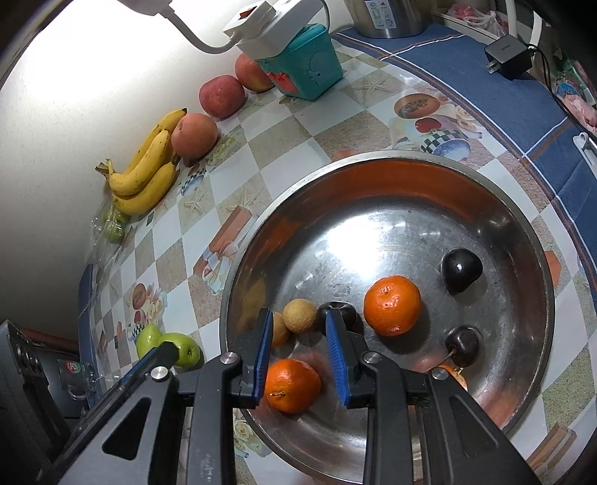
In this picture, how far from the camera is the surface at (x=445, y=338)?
12.3 cm
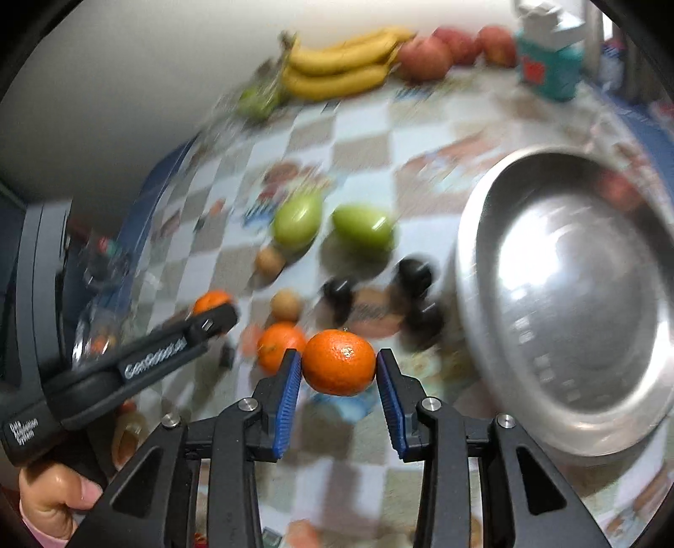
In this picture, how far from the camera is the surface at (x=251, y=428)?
6.8 cm
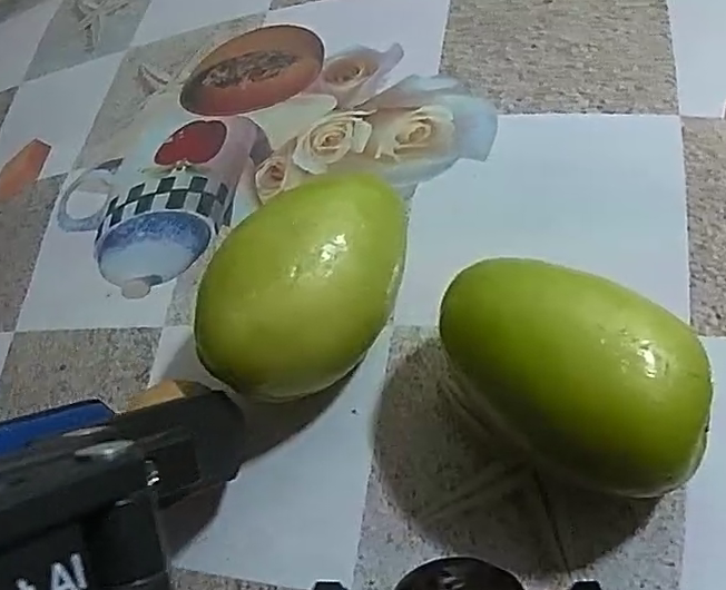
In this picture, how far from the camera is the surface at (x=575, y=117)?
16.7 cm
